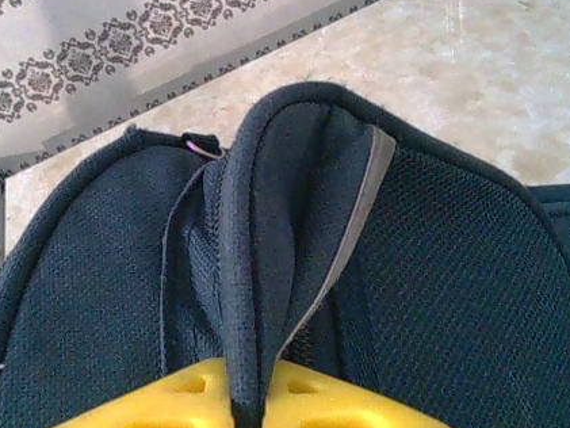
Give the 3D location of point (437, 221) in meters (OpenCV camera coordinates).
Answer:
(0.040, 0.002, 0.146)

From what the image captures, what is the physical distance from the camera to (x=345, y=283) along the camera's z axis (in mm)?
130

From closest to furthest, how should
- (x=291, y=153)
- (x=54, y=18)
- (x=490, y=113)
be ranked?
(x=291, y=153) → (x=490, y=113) → (x=54, y=18)

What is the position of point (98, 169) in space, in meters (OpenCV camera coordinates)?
(-0.042, -0.010, 0.117)

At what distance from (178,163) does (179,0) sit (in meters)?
0.622

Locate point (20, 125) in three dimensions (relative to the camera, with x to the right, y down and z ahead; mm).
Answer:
(-364, -122, 698)

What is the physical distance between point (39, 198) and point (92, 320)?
0.580 meters

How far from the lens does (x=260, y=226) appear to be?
88mm

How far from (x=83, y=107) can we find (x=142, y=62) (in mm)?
105

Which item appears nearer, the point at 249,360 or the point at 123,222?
the point at 249,360

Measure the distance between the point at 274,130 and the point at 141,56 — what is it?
665mm

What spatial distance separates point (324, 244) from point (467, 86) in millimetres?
507

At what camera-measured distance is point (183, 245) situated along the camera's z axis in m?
0.115

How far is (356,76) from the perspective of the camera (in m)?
0.617

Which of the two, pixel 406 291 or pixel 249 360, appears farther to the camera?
pixel 406 291

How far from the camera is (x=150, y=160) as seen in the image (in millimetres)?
125

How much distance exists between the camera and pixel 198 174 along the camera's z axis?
0.125 metres

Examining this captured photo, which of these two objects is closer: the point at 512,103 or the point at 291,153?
the point at 291,153

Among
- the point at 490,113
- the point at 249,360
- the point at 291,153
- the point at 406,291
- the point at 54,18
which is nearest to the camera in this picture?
the point at 249,360

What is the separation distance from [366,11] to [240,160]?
0.676 meters

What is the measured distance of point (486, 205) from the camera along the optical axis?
15.3 cm

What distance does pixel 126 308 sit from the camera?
10.6cm

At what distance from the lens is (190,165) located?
128 mm
